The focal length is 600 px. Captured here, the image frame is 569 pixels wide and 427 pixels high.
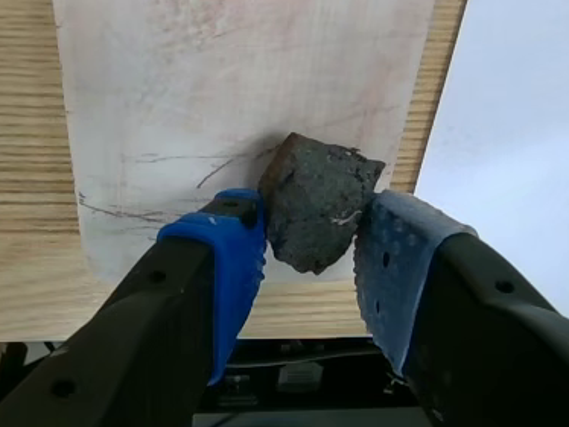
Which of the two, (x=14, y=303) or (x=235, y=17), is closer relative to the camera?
(x=235, y=17)

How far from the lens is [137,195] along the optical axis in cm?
11.2

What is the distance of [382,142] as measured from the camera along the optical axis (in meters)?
0.114

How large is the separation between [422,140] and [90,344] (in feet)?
0.267

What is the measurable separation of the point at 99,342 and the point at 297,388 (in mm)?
366

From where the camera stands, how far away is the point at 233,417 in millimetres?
425

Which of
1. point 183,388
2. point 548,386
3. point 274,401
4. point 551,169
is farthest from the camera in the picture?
point 274,401

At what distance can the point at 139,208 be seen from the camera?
11.5cm

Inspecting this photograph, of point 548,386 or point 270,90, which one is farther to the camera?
point 270,90

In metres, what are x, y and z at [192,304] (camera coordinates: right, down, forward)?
(-0.016, 0.016, 0.103)

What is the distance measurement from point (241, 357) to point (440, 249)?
33.0 cm

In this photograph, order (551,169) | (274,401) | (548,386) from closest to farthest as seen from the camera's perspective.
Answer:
(548,386) → (551,169) → (274,401)

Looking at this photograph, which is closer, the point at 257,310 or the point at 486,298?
the point at 486,298

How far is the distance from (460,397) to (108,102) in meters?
0.079

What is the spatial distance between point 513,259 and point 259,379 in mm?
302

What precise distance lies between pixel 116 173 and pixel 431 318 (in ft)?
0.210

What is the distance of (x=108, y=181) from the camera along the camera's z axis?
0.360 feet

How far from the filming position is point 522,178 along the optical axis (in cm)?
14.0

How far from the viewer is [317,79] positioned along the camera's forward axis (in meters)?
0.104

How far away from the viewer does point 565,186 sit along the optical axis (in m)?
0.144

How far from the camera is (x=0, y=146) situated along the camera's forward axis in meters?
0.116

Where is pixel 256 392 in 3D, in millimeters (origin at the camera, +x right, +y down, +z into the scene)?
(-20, 128, 427)

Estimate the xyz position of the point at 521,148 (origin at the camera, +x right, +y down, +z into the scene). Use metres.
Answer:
(0.052, -0.014, 0.135)
